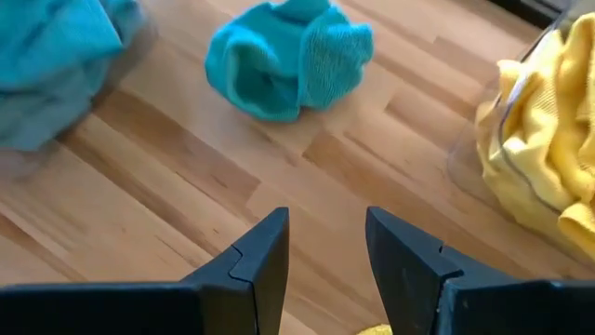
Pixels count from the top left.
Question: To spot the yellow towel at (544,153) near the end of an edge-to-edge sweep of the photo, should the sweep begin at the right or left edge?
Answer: Left.

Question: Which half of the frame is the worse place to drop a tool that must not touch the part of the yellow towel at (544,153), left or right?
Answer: Right.

